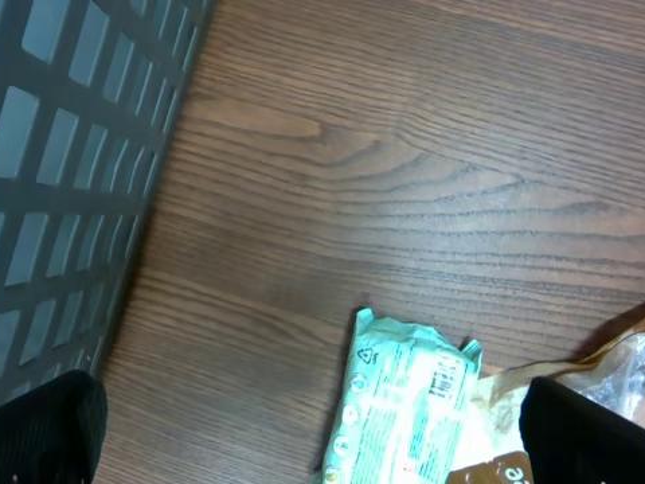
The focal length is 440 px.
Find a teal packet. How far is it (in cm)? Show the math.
Pixel: (410, 377)
Edges: (341, 395), (460, 425)
Apparent size = sqrt((460 - 341)^2 + (425 - 395)^2) = 123 px
Actual size ≈ 7.1 cm
Depth = focal length * actual size / apparent size = 440 * 7.1 / 123 = 25.4 cm
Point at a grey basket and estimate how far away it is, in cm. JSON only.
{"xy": [31, 88], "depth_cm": 13.0}
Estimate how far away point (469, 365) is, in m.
0.257
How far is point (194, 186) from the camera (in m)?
0.287
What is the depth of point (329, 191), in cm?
28.2
